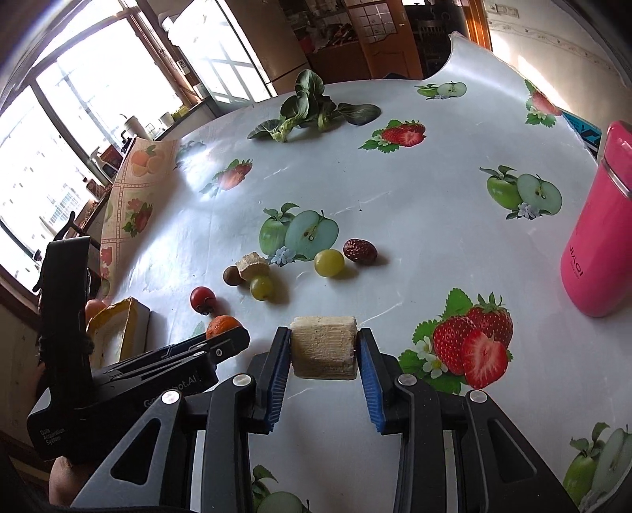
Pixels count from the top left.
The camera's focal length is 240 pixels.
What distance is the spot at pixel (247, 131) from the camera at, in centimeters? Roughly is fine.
39 cm.
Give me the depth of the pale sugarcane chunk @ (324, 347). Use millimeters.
114 mm.
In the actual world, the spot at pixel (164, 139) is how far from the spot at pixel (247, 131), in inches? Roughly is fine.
51 in.
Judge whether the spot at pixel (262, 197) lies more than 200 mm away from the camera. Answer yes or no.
Yes.
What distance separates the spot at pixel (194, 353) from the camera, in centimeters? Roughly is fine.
13 cm.
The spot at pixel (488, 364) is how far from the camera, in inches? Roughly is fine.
5 in.
